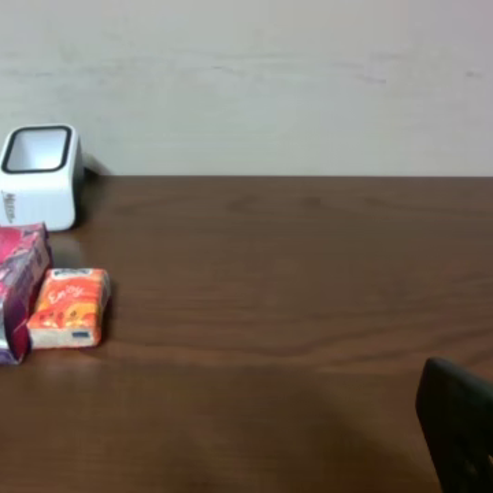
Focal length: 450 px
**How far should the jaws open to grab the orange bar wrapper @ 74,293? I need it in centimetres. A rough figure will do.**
about 5 centimetres

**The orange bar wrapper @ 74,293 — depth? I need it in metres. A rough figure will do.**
about 0.34 metres

